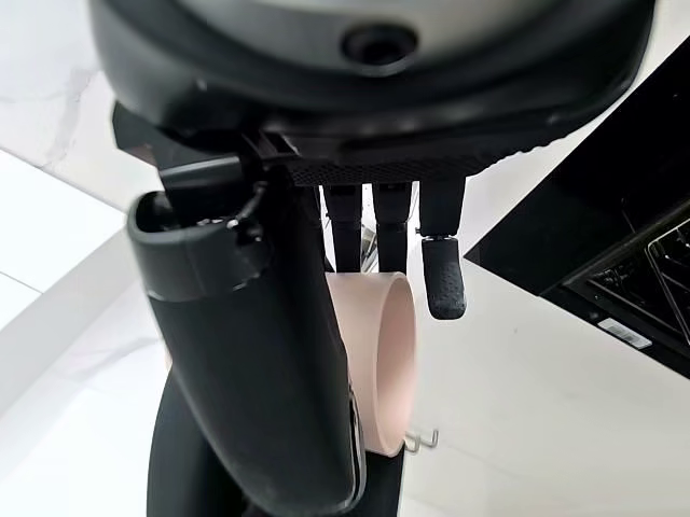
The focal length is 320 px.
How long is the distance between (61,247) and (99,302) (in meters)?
0.20

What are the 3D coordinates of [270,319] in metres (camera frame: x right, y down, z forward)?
(-0.015, 0.010, 0.066)

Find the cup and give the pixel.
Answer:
[378, 357]

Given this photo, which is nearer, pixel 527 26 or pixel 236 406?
pixel 527 26

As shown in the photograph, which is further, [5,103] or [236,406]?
[5,103]

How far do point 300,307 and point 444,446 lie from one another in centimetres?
68.1

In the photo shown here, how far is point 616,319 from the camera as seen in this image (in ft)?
1.14

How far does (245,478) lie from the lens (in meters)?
0.08

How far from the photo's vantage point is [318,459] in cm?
8.1

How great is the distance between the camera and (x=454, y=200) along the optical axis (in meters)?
0.13

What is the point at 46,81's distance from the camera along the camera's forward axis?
66.2 centimetres

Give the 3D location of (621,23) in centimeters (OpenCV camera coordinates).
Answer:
(3.8, -3.4, 4.3)

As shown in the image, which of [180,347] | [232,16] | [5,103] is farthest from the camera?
[5,103]

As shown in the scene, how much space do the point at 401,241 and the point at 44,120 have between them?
96.6 centimetres

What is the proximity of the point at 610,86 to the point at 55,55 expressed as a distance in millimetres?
910

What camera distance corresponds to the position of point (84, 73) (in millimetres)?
624

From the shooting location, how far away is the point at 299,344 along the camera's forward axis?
2.81 inches

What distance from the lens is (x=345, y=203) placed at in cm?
14.7
